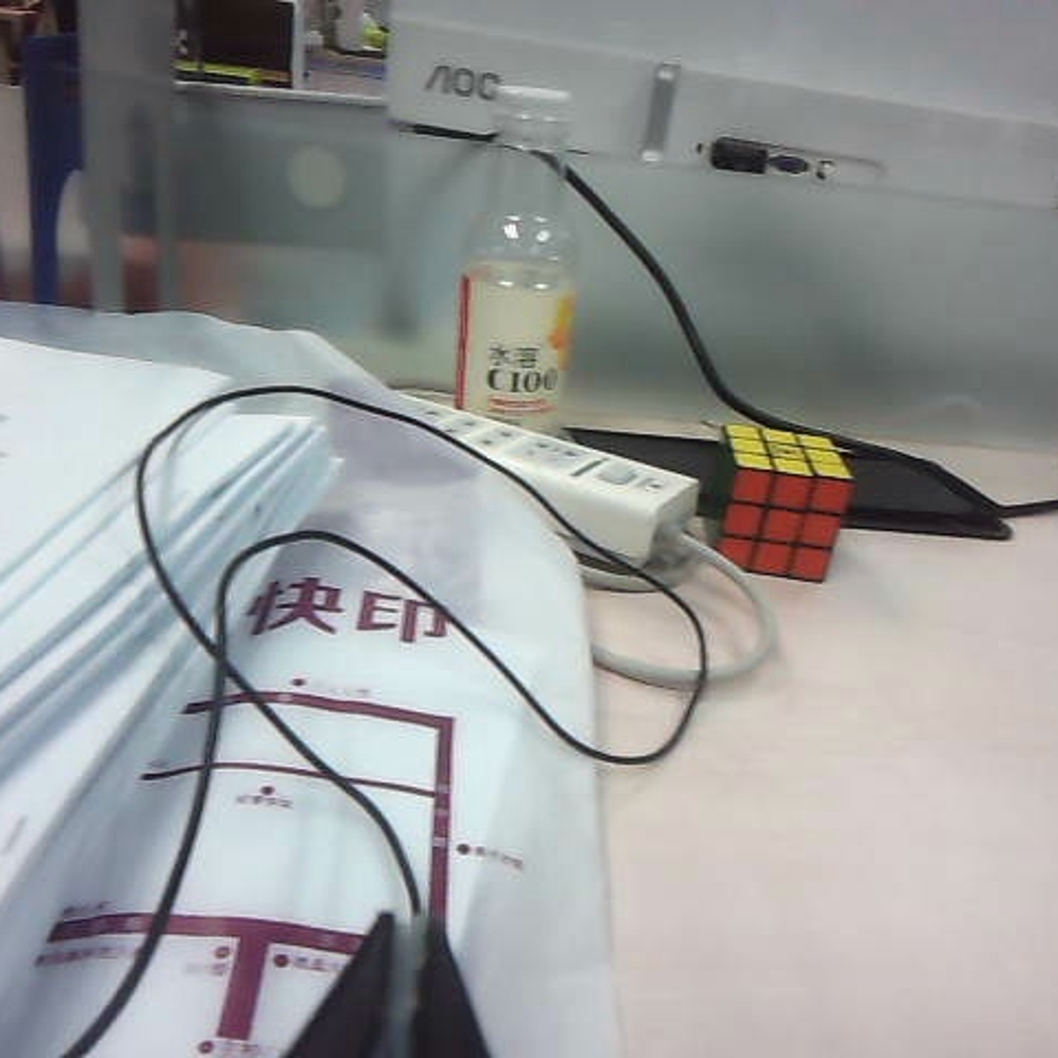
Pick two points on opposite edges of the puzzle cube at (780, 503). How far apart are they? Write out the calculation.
Actual size: about 7.5 cm
Edge pixels: (770, 574), (791, 432)
Size in the image = sqrt((791 - 770)^2 + (574 - 432)^2) = 144 px
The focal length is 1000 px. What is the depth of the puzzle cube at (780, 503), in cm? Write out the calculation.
Depth = focal length * actual size / size in the image = 1000 * 7.5 / 144 = 52.1 cm
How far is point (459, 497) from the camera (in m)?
0.436
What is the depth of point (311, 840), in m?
0.271
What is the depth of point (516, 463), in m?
0.486
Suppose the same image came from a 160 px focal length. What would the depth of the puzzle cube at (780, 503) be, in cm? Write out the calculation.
Depth = focal length * actual size / size in the image = 160 * 7.5 / 144 = 8.3 cm
